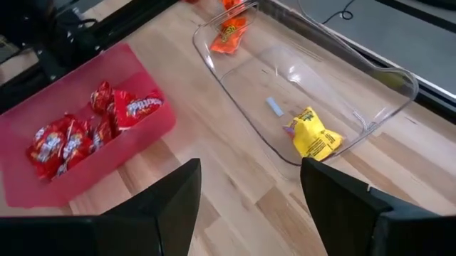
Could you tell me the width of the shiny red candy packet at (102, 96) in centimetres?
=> 3.2
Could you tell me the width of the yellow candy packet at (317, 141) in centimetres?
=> 4.7
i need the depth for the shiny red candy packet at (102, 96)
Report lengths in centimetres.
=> 41.1
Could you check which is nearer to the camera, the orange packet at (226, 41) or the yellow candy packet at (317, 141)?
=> yellow candy packet
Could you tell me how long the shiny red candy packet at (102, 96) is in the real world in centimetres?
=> 5.1
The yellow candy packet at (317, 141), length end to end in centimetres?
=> 6.8
